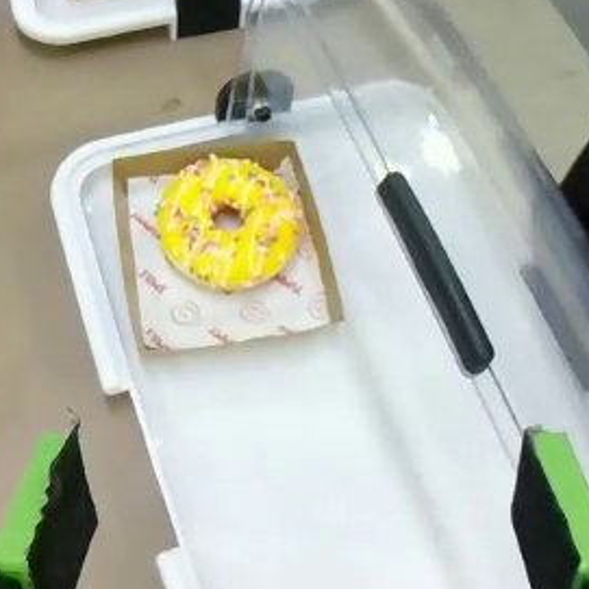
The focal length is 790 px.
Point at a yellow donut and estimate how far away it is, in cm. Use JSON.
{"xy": [229, 259], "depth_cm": 49.4}
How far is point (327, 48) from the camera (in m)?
0.397
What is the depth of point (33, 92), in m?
0.583
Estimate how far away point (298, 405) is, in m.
0.479
